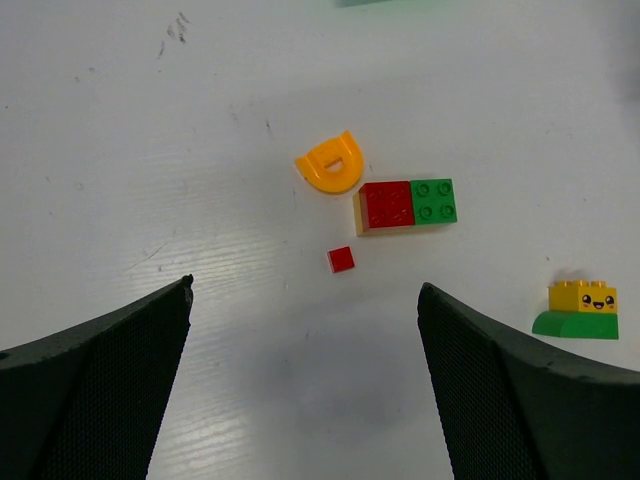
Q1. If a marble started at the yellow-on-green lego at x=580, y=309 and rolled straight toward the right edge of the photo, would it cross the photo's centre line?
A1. No

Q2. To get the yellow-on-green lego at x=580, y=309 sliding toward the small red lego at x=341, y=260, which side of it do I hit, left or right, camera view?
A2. Right

